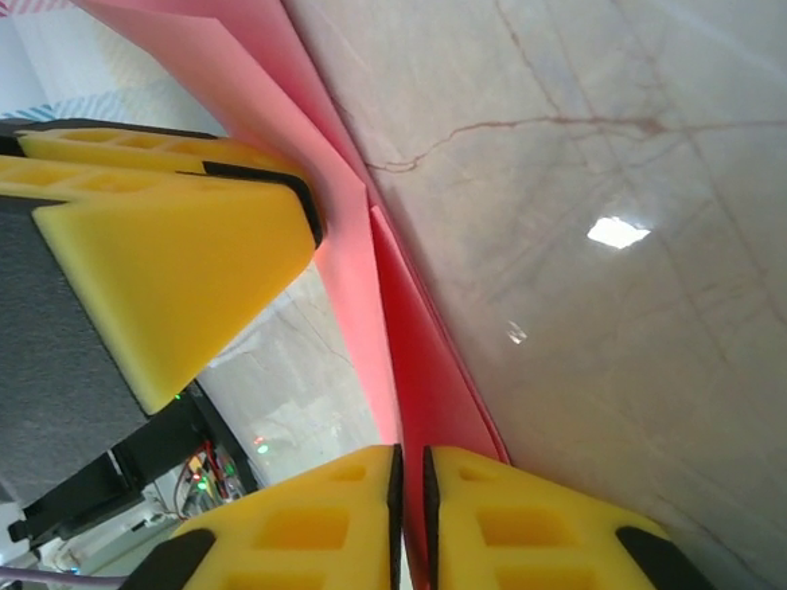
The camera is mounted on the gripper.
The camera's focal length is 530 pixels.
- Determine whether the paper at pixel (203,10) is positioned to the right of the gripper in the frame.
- Nope
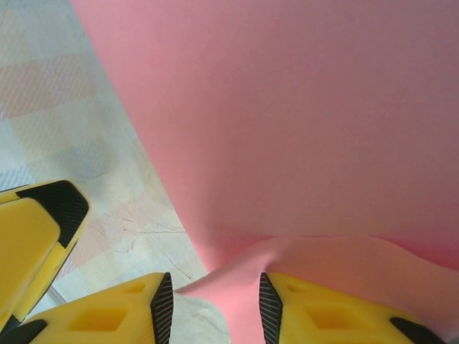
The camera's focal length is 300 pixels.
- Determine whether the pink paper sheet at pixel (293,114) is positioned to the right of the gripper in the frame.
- Yep
